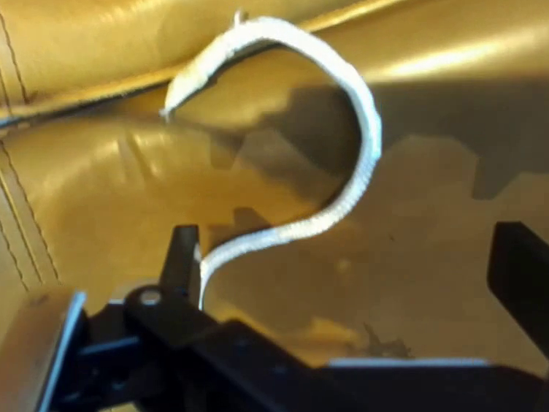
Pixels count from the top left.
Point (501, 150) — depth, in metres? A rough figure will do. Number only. 0.19
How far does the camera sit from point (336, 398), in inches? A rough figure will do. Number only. 3
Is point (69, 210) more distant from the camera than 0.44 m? No
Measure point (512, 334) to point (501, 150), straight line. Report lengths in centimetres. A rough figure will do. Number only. 7
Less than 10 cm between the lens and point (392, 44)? No
